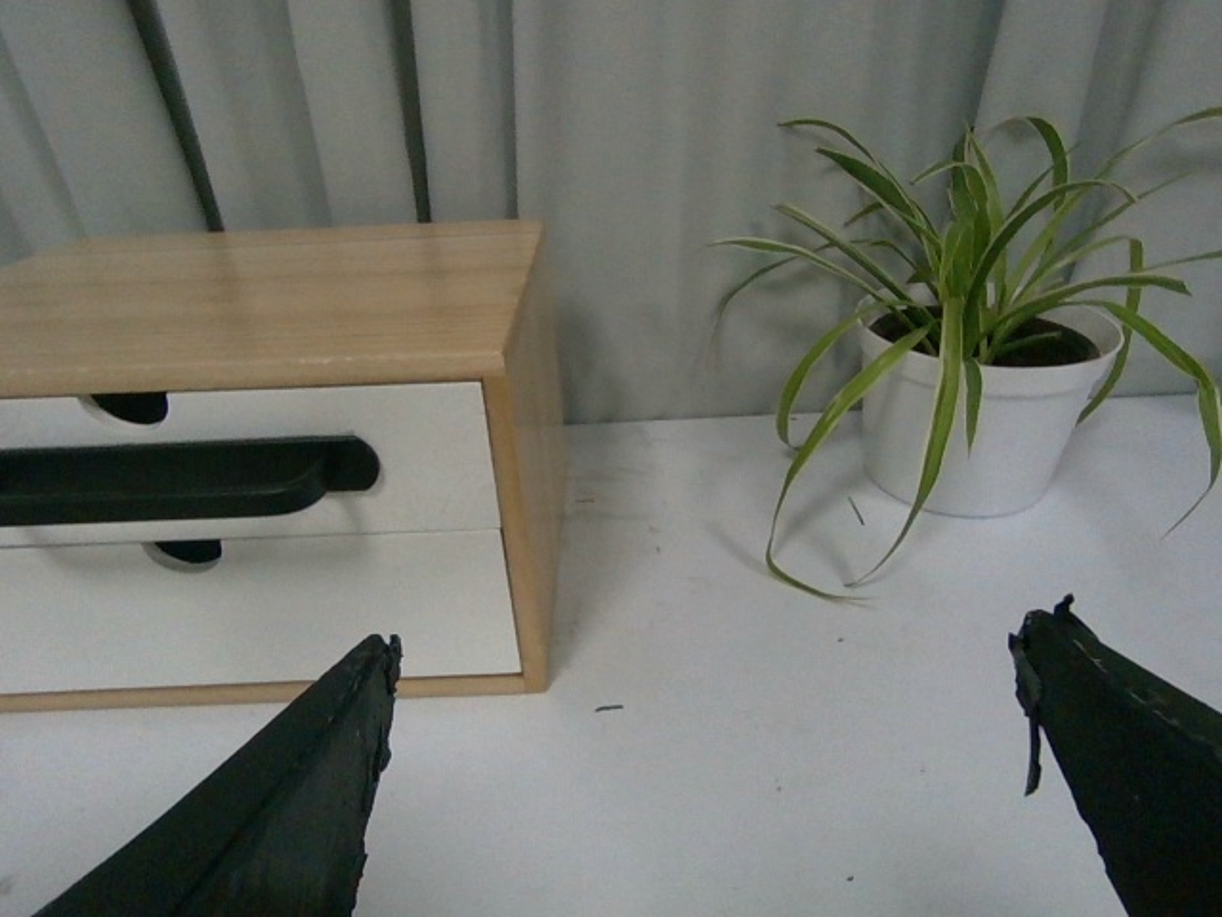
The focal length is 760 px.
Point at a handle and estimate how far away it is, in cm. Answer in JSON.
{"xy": [182, 480], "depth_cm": 33.2}
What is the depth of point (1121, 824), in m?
0.080
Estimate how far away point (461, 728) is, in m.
0.421
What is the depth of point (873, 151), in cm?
59.7
